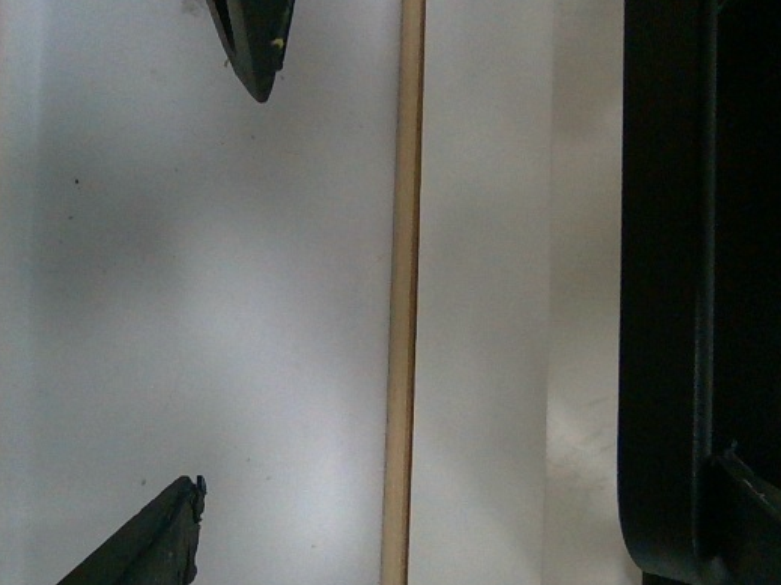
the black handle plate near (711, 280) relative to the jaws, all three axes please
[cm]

right: 4.2, up: 3.4, forward: 0.6

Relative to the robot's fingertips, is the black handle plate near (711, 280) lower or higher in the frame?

higher

